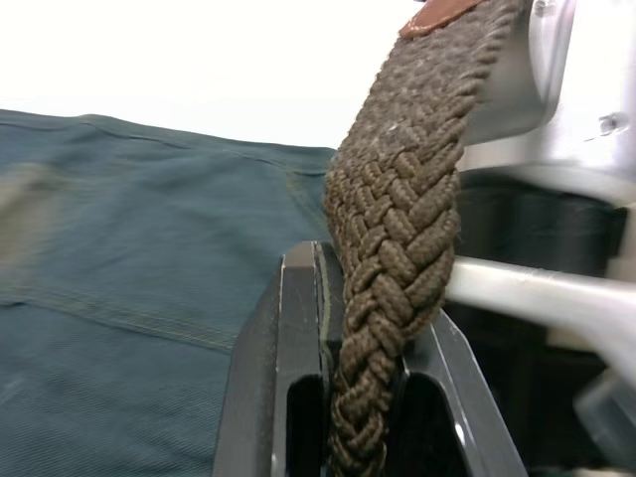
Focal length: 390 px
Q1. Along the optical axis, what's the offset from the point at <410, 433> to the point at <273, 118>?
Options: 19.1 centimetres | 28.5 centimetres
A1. 28.5 centimetres

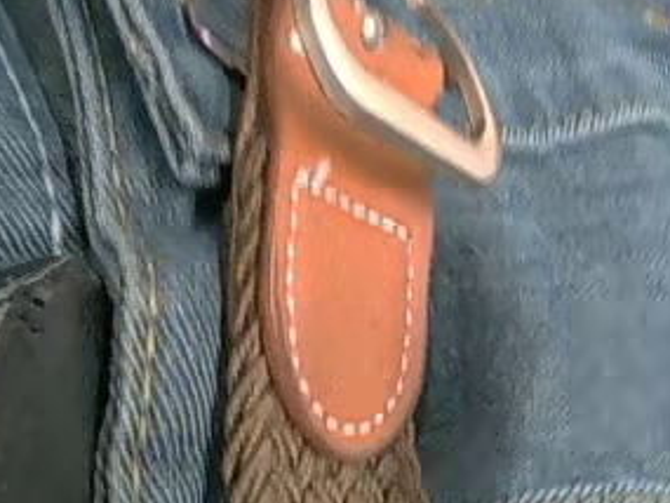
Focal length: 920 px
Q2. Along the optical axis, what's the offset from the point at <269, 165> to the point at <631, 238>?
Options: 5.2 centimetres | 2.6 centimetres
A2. 5.2 centimetres

